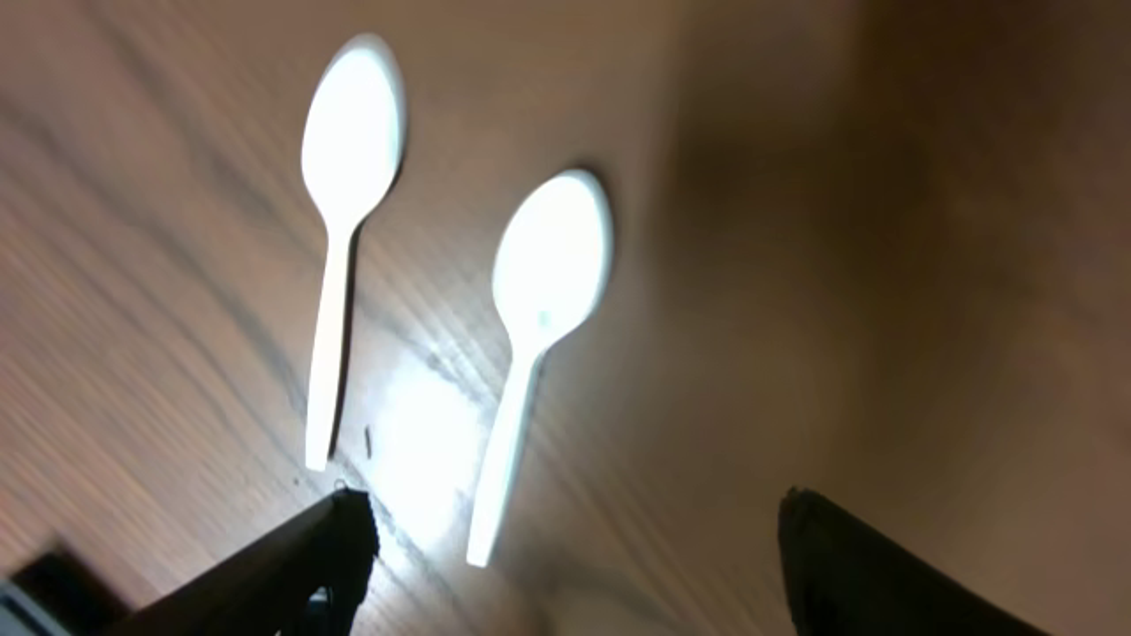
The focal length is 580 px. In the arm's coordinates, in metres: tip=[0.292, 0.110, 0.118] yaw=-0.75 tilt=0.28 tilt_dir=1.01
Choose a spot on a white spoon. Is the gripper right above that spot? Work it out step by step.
White spoon: at (555, 248)
Where the gripper would land: (585, 342)
Error right in the image ≈ -0.011 m
Error up in the image ≈ 0.038 m
Image right, in the arm's axes = (cos(yaw), sin(yaw)) = (cos(-0.75), sin(-0.75)) = (0.732, -0.682)
Image up, in the arm's axes = (-sin(yaw), cos(yaw)) = (0.682, 0.732)
Move = error right × image right + error up × image up = -0.011 × (0.732, -0.682) + 0.038 × (0.682, 0.732) = (0.018, 0.035) m
New position = tip + move = (0.292, 0.110) + (0.018, 0.035) = (0.310, 0.145) m
Length of the move = √(0.018² + 0.035²) = 0.039 m
Lined up (within 0.02 m)? 0.039 ≥ 0.02, so no
